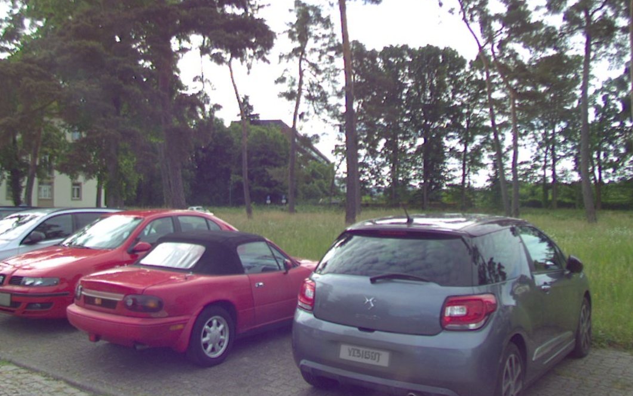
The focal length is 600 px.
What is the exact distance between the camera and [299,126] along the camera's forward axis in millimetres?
59633

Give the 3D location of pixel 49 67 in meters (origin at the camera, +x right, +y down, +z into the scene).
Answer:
(-7.46, -3.53, 15.74)

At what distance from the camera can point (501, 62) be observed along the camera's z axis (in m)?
49.1

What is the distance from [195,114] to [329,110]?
42435 millimetres

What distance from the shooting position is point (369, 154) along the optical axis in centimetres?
5506

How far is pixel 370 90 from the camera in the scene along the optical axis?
58.9 m

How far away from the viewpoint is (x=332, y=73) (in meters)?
60.8

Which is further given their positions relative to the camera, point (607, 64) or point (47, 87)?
point (607, 64)

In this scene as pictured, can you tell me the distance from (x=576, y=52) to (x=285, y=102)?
1200 inches

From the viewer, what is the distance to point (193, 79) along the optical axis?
714 inches

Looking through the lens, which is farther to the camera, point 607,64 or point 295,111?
point 295,111

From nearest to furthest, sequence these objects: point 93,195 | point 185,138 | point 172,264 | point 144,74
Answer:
point 172,264 → point 144,74 → point 185,138 → point 93,195

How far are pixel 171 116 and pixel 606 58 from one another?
33.4 meters

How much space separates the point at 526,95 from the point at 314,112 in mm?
19363

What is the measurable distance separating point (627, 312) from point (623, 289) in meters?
0.28

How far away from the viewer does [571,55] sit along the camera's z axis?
4130 centimetres

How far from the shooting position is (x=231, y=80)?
1838 inches

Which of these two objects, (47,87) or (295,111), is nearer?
(47,87)

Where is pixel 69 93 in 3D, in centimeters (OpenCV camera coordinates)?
(-637, -261, 1462)

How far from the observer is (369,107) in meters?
58.1

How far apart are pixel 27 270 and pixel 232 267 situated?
9.24 ft

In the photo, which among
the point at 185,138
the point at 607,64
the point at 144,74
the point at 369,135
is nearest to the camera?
the point at 144,74

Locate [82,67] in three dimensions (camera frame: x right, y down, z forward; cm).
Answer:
(-651, -353, 1578)
